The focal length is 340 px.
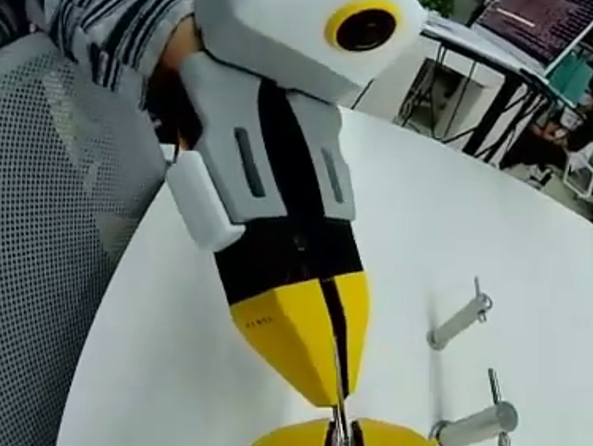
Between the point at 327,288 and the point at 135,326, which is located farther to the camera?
the point at 135,326

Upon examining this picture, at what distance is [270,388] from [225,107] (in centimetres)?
16.1

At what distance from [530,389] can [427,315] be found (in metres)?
0.128

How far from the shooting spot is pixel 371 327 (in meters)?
0.234

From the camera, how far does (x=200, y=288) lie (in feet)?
0.739

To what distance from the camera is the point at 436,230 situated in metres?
0.333

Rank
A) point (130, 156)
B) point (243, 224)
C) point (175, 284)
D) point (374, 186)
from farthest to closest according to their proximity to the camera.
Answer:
point (374, 186) → point (130, 156) → point (175, 284) → point (243, 224)

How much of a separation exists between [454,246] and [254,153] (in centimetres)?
28.1

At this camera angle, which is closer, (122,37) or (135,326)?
(122,37)

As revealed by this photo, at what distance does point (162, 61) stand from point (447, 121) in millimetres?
2288

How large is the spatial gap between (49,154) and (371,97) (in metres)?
1.871

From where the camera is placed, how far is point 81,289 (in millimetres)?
212

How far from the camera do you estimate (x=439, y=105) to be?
222.8 centimetres

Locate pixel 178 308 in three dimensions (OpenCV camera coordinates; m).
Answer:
(-0.080, 0.055, 0.210)

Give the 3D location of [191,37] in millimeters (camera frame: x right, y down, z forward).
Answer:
(-41, -73, 112)

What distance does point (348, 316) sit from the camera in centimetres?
11.8

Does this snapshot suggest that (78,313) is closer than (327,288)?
No

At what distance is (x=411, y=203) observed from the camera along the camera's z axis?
0.353 metres

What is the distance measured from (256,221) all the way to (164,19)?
0.094 m

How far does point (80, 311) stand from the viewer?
0.684 ft

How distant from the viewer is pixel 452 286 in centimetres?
28.3

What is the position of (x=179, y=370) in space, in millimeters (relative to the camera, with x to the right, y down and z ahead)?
(-73, 87, 182)

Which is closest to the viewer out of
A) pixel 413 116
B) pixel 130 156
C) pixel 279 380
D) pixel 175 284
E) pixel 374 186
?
pixel 279 380
